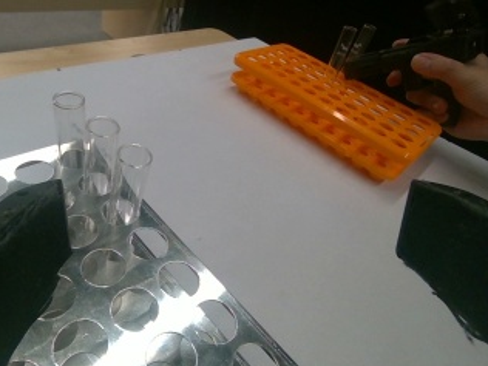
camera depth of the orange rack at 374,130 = 14.1 inches.
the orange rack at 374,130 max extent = 9.2 inches.
